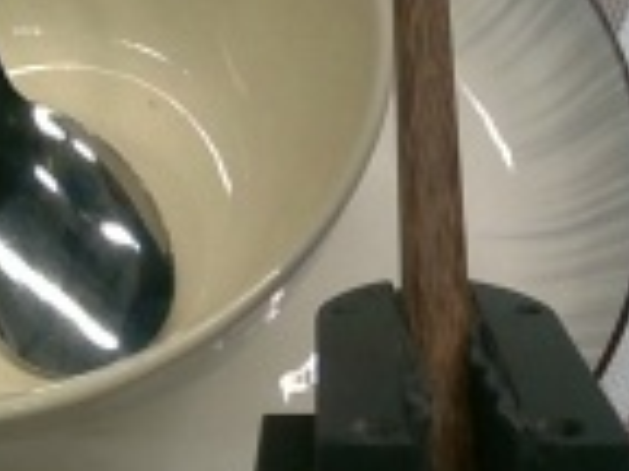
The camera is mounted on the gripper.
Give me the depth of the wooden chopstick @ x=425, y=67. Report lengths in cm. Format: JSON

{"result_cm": 13.0}

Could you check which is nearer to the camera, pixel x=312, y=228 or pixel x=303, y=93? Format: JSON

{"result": "pixel x=312, y=228"}

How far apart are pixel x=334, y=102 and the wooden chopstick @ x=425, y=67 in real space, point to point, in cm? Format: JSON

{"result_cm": 2.8}

